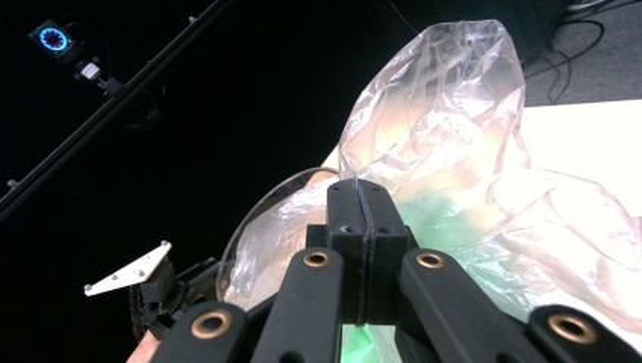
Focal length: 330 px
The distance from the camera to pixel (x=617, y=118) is 35 cm.
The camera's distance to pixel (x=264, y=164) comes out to 124 cm.
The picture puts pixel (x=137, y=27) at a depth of 96 cm.
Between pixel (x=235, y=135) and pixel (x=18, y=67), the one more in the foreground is pixel (x=18, y=67).
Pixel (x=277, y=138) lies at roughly 126 cm from the camera.
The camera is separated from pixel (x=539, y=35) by 139 cm.
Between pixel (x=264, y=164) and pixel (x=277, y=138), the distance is 11 cm.
